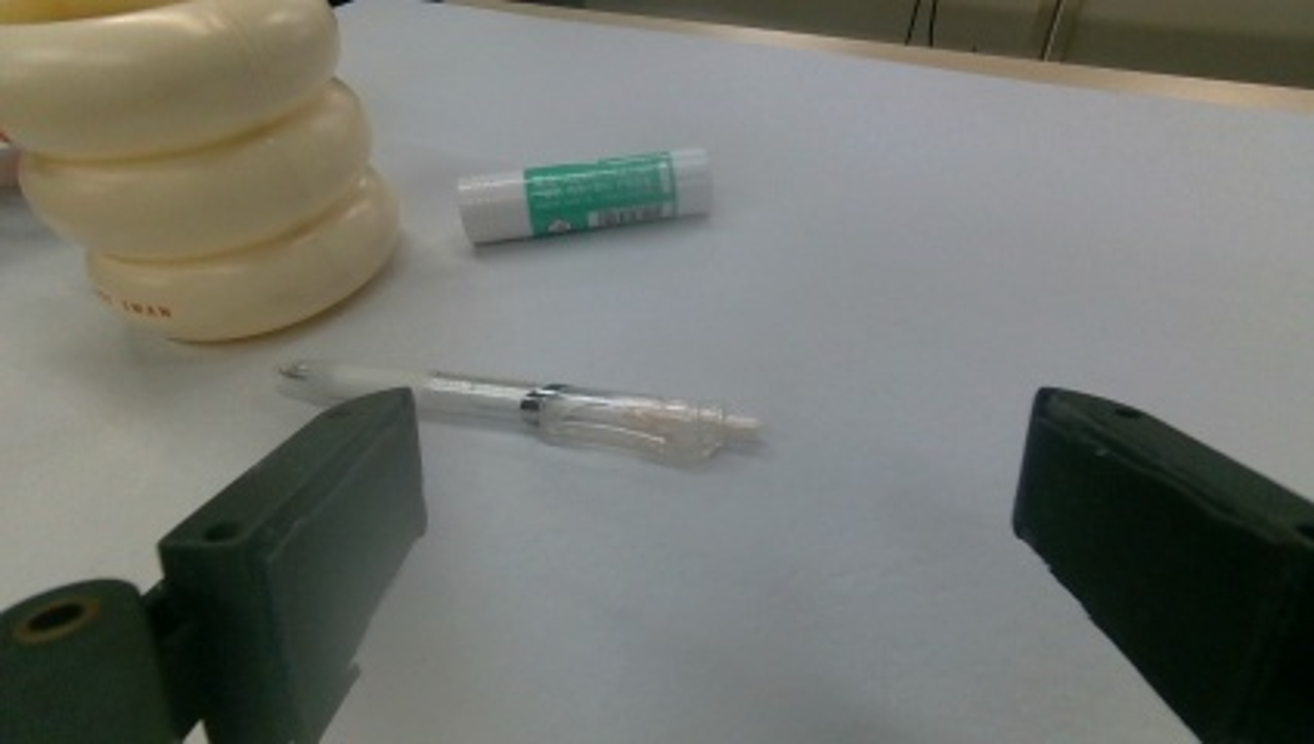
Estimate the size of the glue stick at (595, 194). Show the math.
True span: about 9.5 cm
Edge pixels: (460, 213), (709, 179)
Span in the image = sqrt((709 - 460)^2 + (213 - 179)^2) = 251 px
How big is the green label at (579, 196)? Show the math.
True span: about 5.5 cm
Edge pixels: (528, 203), (672, 185)
Span in the image = sqrt((672 - 528)^2 + (203 - 185)^2) = 145 px
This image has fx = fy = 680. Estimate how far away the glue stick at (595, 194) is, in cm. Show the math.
Depth = focal length * true span / span in the image = 680 * 9.5 / 251 = 25.7 cm
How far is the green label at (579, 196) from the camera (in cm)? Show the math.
Depth = focal length * true span / span in the image = 680 * 5.5 / 145 = 25.8 cm
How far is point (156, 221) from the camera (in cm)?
18.9
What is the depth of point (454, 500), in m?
0.17
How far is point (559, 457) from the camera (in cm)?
18.0
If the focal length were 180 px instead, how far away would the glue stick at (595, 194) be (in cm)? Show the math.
Depth = focal length * true span / span in the image = 180 * 9.5 / 251 = 6.8 cm
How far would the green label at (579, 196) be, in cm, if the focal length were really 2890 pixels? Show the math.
Depth = focal length * true span / span in the image = 2890 * 5.5 / 145 = 109.6 cm
